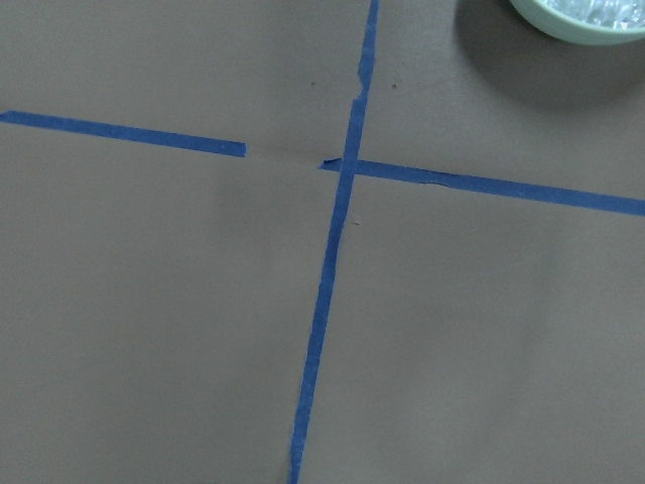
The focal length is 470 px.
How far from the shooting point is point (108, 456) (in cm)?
32.6

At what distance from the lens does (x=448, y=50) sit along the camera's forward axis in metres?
0.310

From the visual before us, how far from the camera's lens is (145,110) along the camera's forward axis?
33.3 centimetres

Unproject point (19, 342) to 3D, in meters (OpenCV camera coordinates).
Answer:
(-0.221, 0.074, 0.337)

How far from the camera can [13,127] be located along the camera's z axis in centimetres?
34.4

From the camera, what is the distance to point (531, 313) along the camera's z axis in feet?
0.978

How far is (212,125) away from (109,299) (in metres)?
0.143

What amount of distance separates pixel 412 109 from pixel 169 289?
207 mm

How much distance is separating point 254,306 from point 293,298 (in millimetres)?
28

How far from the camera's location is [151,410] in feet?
1.063

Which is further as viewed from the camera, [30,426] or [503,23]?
[30,426]

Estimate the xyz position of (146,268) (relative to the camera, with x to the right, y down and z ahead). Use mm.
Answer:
(-125, 20, 328)

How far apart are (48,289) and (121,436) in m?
0.117

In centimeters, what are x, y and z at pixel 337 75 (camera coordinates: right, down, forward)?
(0.9, -11.3, 31.8)

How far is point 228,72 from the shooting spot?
32.7cm

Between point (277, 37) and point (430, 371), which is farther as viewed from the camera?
point (277, 37)

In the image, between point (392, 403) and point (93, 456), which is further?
point (93, 456)

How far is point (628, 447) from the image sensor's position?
28.8cm

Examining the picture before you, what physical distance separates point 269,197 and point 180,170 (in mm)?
67

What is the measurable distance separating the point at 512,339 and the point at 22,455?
1.154 feet

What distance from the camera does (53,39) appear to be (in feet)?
1.126
